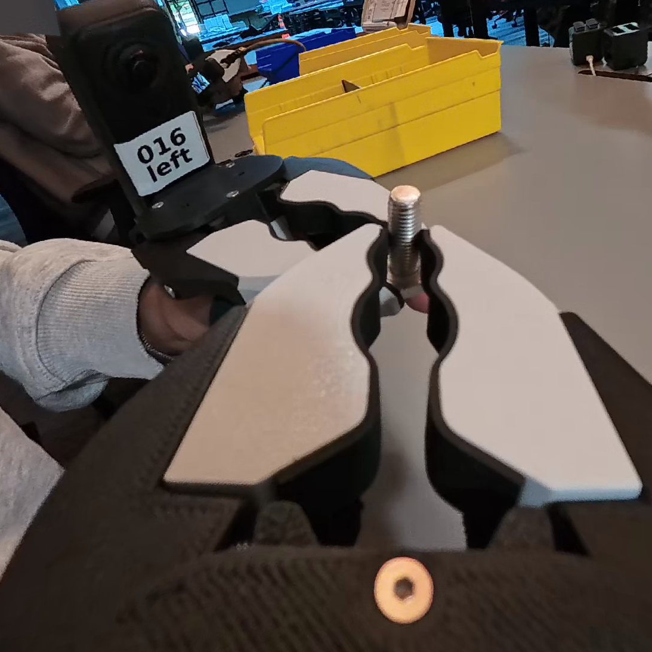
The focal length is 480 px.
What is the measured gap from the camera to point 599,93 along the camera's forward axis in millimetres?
547

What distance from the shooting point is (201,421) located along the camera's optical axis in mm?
79

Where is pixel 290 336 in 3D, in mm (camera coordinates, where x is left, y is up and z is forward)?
(5, -1, 92)

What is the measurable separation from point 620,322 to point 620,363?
206 millimetres

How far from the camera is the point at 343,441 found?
7.4 cm

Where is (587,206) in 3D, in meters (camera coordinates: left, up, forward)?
(-0.214, 0.098, 0.351)

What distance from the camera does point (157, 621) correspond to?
0.056m

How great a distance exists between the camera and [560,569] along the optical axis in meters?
0.053

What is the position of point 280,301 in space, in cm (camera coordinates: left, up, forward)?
(0.8, 0.6, 10.1)

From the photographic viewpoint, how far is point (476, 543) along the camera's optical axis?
0.194 m

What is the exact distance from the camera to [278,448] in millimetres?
74

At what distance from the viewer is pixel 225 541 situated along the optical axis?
0.066 metres

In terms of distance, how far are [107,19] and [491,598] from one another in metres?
0.219

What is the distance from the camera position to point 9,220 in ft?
13.105
